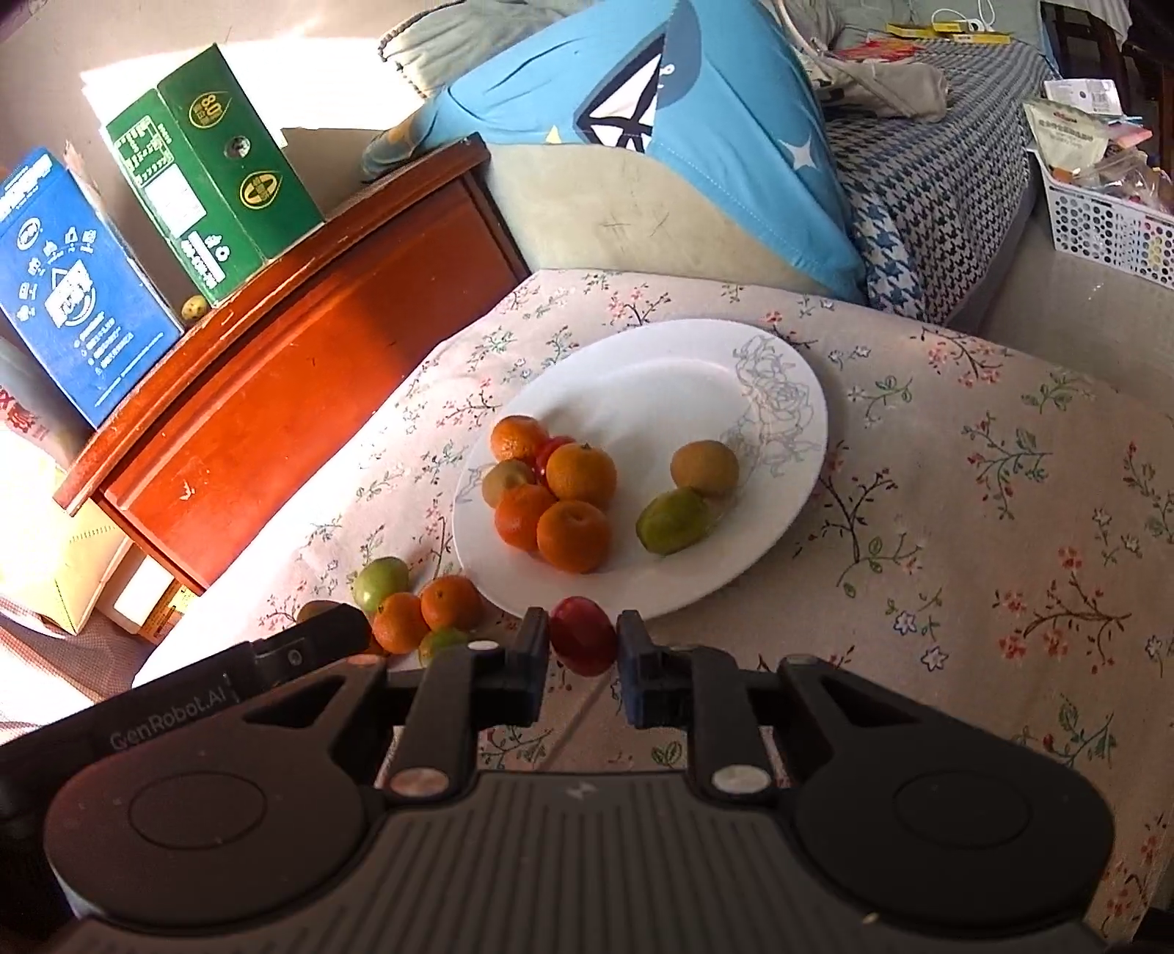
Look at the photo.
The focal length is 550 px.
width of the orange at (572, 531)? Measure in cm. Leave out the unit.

3.2

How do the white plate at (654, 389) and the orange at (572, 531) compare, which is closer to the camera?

orange

